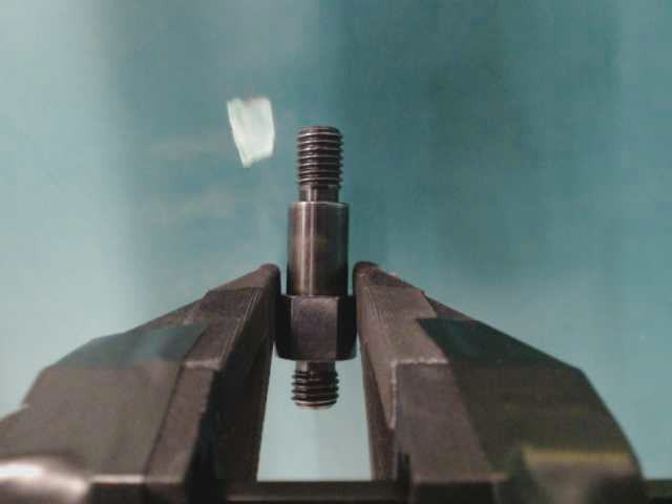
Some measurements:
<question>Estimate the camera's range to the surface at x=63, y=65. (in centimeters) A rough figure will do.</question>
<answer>18 cm</answer>
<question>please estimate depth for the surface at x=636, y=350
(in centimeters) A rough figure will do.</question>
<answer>20 cm</answer>
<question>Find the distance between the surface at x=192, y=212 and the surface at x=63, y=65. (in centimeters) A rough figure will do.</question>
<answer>5 cm</answer>
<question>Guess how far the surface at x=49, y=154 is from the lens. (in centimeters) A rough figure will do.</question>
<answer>19 cm</answer>
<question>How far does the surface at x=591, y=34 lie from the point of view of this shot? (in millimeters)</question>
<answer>186 mm</answer>
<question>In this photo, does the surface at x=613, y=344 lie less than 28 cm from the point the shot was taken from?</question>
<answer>yep</answer>
